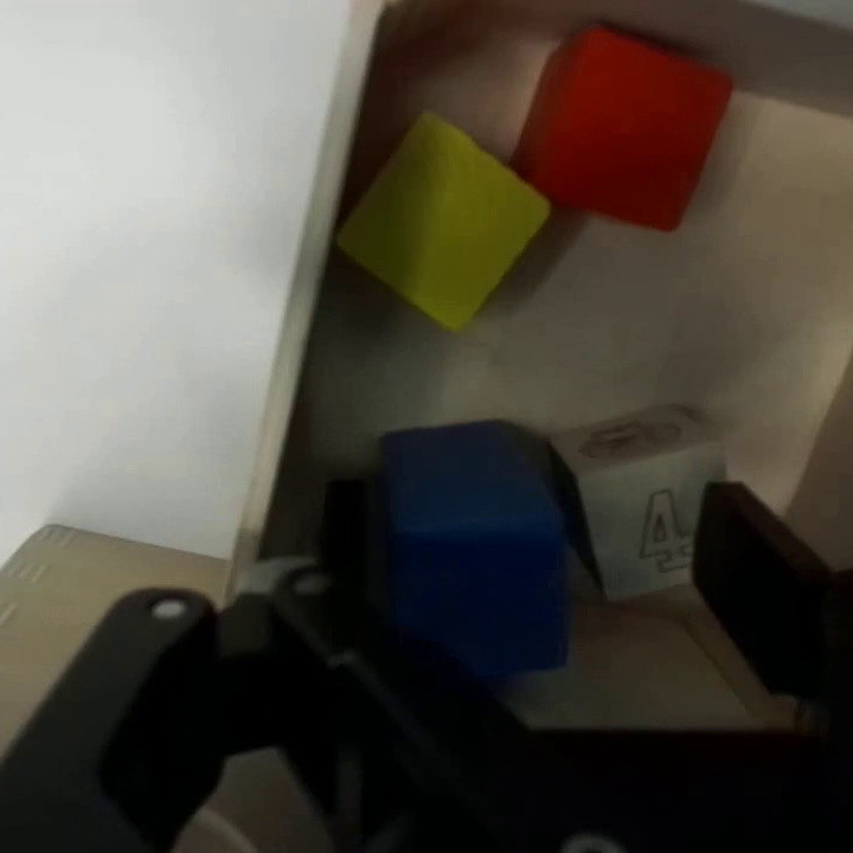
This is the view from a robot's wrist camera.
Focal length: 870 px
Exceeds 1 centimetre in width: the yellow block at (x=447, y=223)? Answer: yes
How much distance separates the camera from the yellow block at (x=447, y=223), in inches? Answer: Seen from the camera, the yellow block at (x=447, y=223) lies at a depth of 6.4 inches.
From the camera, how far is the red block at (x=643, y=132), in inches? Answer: The red block at (x=643, y=132) appears at a camera distance of 6.3 inches.
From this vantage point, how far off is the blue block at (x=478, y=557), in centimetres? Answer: The z-distance from the camera to the blue block at (x=478, y=557) is 15.3 centimetres.
